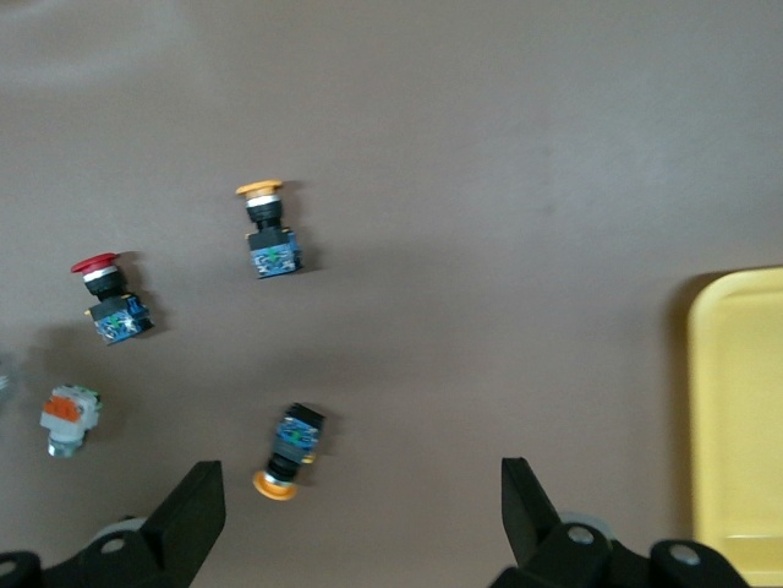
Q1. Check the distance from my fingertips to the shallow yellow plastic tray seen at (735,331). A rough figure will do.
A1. 37 centimetres

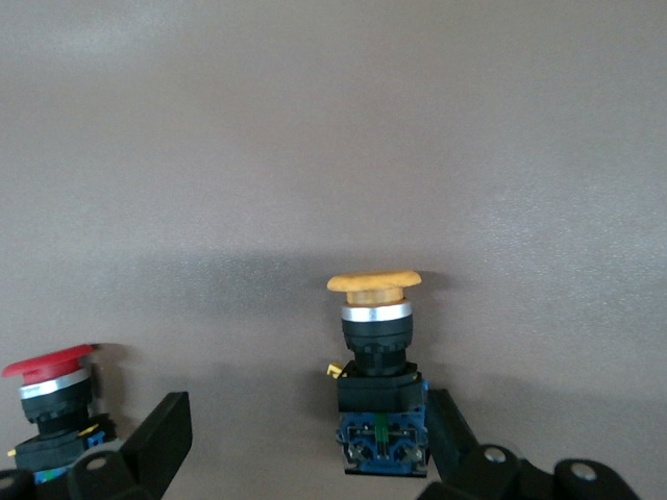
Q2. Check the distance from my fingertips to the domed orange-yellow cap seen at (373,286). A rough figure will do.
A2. 5 centimetres

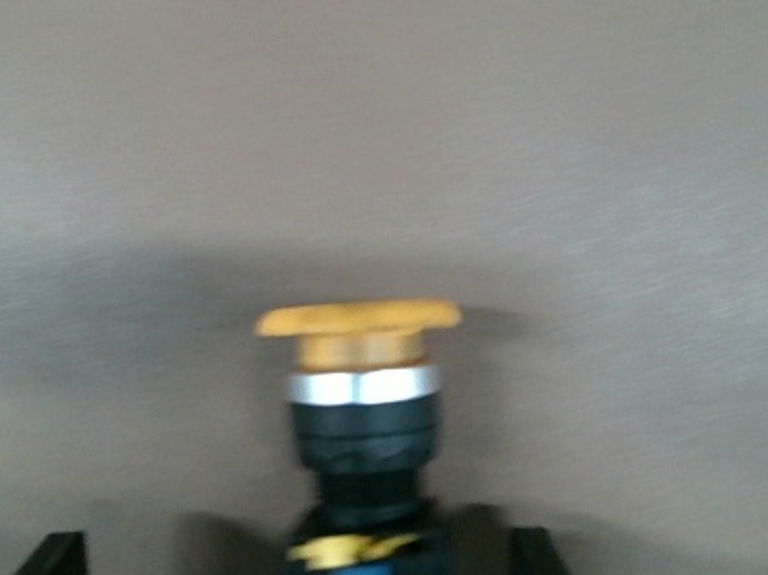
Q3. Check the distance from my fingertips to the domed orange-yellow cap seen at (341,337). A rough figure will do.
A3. 6 centimetres

